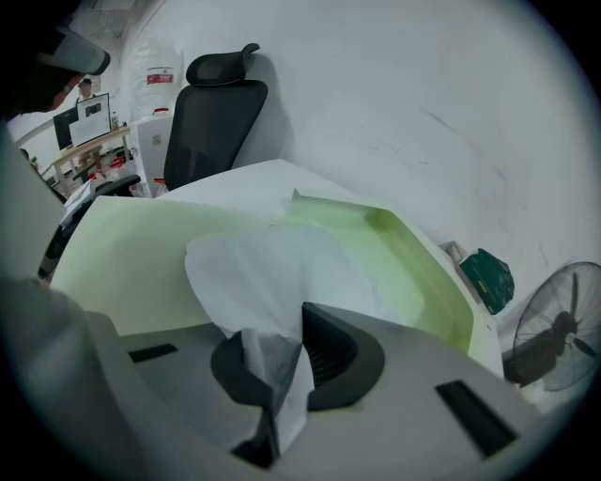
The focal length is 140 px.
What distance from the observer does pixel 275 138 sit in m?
0.46

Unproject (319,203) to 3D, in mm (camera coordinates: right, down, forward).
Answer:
(26, -51, 214)

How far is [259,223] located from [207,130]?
0.50 meters

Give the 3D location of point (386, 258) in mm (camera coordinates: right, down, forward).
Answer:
(152, 40, 236)

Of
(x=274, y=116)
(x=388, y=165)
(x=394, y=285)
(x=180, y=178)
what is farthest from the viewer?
(x=180, y=178)

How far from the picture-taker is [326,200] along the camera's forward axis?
0.21 meters

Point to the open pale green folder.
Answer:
(141, 255)

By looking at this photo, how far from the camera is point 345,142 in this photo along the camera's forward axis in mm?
377

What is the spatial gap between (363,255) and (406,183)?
0.31 metres

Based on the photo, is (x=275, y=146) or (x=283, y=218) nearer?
(x=283, y=218)

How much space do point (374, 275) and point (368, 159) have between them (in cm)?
35.2

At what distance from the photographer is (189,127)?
402 millimetres

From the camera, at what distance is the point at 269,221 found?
219 millimetres

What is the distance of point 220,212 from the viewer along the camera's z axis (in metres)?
0.20

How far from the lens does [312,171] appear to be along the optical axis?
471 millimetres

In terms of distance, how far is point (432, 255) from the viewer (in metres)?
0.18

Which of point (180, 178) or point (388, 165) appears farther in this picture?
point (180, 178)

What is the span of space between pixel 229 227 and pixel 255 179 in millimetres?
172
